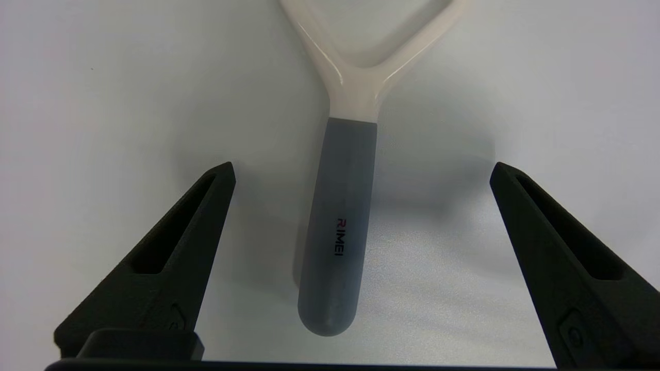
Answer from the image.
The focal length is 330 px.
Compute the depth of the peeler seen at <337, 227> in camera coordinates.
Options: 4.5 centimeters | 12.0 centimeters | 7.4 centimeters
12.0 centimeters
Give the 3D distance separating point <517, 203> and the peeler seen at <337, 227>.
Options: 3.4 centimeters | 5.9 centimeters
5.9 centimeters
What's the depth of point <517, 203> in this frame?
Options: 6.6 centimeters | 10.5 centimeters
10.5 centimeters
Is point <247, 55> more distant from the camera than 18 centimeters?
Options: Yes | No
No
